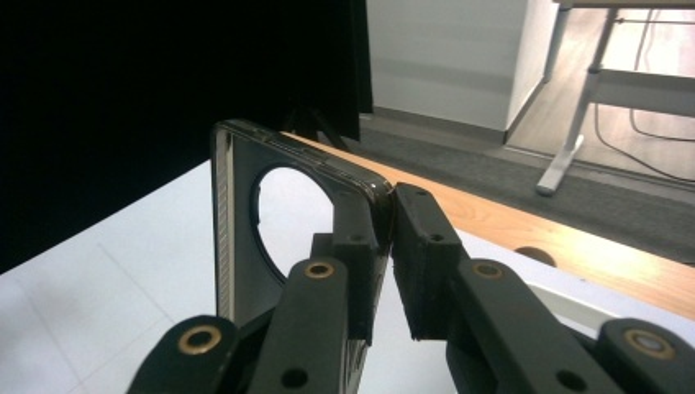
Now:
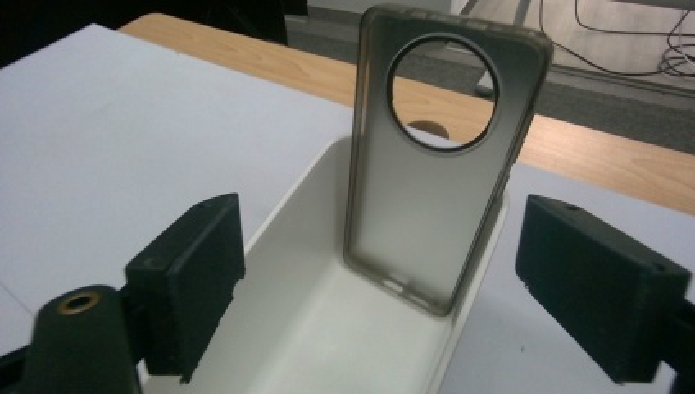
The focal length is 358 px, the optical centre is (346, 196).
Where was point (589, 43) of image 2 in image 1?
[649, 148]
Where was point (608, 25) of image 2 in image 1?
[667, 132]
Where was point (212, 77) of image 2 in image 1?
hidden
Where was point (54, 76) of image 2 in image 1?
hidden
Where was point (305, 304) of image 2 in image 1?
out of view
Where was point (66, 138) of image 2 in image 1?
hidden
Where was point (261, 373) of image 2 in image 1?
out of view
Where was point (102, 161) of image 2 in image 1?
hidden
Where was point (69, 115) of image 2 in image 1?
hidden
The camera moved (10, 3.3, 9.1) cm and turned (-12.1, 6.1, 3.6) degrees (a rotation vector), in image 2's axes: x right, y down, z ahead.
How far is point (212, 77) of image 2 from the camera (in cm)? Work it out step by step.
In image 1: hidden, so can't triangulate
Estimated depth ~ 42.7 cm
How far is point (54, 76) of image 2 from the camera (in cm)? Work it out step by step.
In image 1: hidden, so can't triangulate
Estimated depth ~ 45.6 cm
